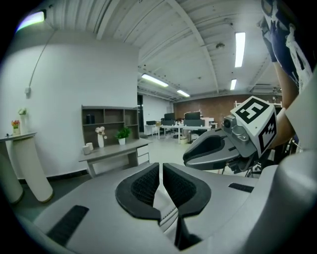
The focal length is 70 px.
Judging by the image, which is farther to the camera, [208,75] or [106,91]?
[208,75]

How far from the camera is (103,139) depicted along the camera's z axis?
3.303 feet

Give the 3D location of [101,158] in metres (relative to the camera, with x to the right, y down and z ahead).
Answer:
(-0.641, 0.339, 0.659)

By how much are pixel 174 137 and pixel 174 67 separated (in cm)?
311.6

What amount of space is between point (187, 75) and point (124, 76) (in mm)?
2570

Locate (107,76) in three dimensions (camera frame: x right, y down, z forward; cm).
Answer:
(-87.7, -83.5, 95.1)

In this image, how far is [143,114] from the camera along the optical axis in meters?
4.231

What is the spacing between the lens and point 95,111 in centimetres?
88.1

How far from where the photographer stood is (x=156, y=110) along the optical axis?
4.884 meters

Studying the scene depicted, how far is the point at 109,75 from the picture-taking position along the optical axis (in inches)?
38.36

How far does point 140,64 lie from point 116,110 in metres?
1.992

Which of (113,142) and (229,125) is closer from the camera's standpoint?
(229,125)

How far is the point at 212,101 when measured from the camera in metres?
3.934

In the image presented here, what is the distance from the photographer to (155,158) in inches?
75.93

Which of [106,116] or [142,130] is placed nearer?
[106,116]

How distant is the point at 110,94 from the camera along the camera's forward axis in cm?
104.0

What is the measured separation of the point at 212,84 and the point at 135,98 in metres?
3.783
